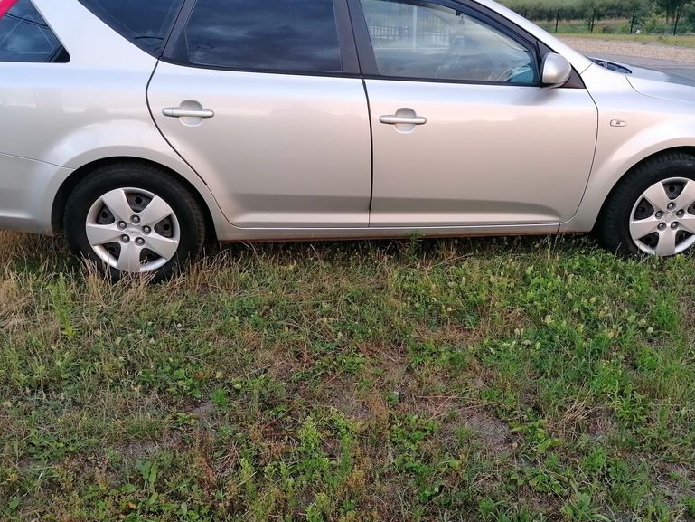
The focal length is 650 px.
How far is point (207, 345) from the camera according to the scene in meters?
3.21

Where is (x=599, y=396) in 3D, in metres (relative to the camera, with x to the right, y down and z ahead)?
(1.09, 0.59, 2.77)

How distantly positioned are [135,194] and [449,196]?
1784 mm

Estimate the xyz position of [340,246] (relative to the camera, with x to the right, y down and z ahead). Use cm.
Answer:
(-5, -10, 435)

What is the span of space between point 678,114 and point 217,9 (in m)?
2.72

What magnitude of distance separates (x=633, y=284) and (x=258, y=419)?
2.26 m

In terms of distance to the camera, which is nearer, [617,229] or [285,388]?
[285,388]

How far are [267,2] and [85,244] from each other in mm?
1704

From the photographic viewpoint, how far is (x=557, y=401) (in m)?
2.73

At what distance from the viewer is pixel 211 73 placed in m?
3.58

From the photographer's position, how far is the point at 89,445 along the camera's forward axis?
8.46 ft

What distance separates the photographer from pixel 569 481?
2338 mm

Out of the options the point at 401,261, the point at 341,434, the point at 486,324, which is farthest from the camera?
the point at 401,261

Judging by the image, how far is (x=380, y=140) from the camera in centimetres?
363

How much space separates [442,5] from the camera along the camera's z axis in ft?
12.2

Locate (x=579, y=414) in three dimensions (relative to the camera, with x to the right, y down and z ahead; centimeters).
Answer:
(96, 64, 266)

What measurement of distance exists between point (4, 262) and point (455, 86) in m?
2.89

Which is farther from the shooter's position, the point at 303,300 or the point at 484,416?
the point at 303,300

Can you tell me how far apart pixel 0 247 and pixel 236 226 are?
61.5 inches

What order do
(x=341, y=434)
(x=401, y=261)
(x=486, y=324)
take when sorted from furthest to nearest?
(x=401, y=261) → (x=486, y=324) → (x=341, y=434)

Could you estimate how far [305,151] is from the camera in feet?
11.9

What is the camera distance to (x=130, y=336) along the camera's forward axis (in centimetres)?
328

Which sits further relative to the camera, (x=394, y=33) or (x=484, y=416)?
(x=394, y=33)
